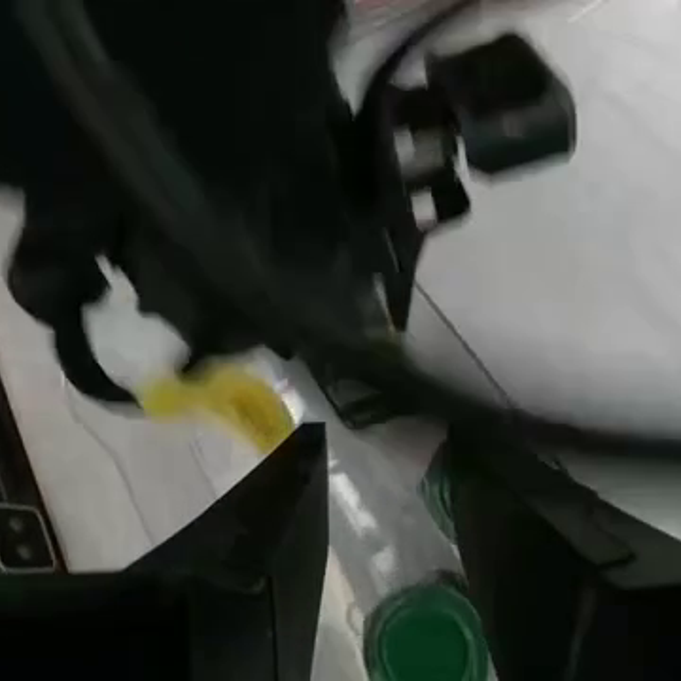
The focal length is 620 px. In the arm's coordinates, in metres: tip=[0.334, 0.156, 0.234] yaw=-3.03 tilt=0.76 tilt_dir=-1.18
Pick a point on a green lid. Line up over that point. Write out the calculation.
Green lid: pixel (430, 634)
Going straight down, the gripper lands at: (474, 535)
Offset right in the picture ≈ -0.012 m
Offset up in the picture ≈ -0.040 m
Picture right, in the arm's axes = (cos(yaw), sin(yaw)) = (cos(-3.03), sin(-3.03)) = (-0.994, -0.111)
Picture up, in the arm's axes = (-sin(yaw), cos(yaw)) = (0.111, -0.994)
Move = offset right * picture right + offset up * picture up = -0.012 * (-0.994, -0.111) + (-0.040) * (0.111, -0.994) = (0.007, 0.041) m
Goal = tip + move = (0.334, 0.156) + (0.007, 0.041) = (0.341, 0.197) m
Length of the move = sqrt(0.007^2 + 0.041^2) = 0.042 m
Lined up already (within 0.02 m)? 0.042 >= 0.02, so no
